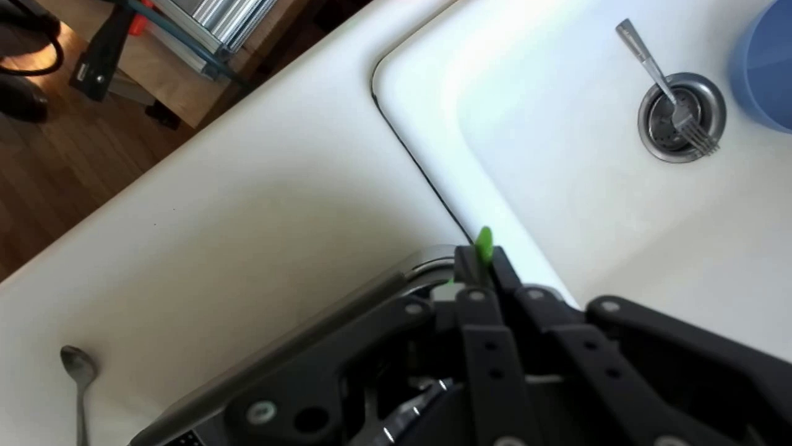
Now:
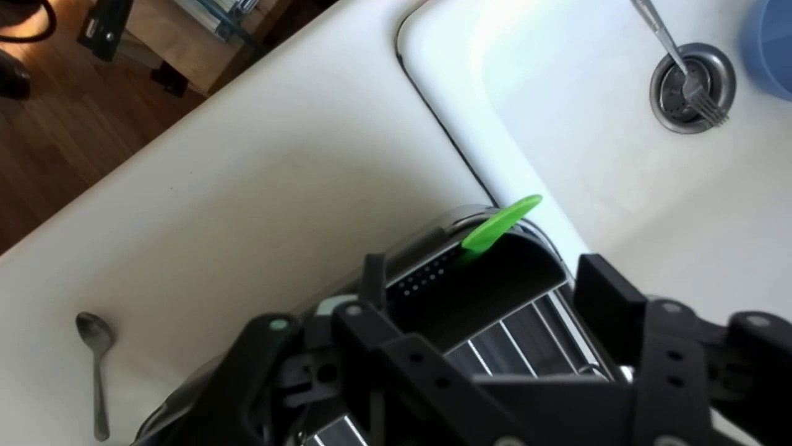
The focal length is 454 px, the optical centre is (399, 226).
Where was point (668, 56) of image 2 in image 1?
[656, 85]
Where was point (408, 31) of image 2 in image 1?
[383, 73]
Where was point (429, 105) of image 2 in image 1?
[404, 144]
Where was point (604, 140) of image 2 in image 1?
[593, 169]
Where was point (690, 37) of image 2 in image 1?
[678, 67]
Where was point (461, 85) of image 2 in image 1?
[434, 125]
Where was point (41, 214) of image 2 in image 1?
[54, 234]
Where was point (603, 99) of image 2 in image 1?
[591, 129]
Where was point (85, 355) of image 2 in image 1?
[69, 387]
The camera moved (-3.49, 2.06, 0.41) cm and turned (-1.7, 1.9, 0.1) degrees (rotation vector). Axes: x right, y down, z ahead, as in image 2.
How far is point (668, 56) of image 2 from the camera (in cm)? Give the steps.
In image 1: (656, 85)
Lens distortion: small
Corrected for the turn = (656, 85) rotated by (1.7, -1.9, -0.1) degrees = (639, 72)
Parallax in x = 639 - 668 = -29 px
Pixels from centre = 639 - 399 = 240 px
Depth = (focal length * move right - pixels from centre * move ahead) / parallax = (454 * (-3.49) - 240 * 0.41) / (-29) = (-1584.46 - 98.4) / (-29) = -1682.86 / (-29) = 58.0 cm
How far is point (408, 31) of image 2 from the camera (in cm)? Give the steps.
In image 1: (383, 73)
Lens distortion: small
Corrected for the turn = (383, 73) rotated by (1.7, -1.9, -0.1) degrees = (367, 58)
Parallax in x = 367 - 408 = -41 px
Pixels from centre = 367 - 399 = -32 px
Depth = (focal length * move right - pixels from centre * move ahead) / parallax = (454 * (-3.49) - (-32) * 0.41) / (-41) = (-1584.46 - (-13.12)) / (-41) = -1571.34 / (-41) = 38.3 cm
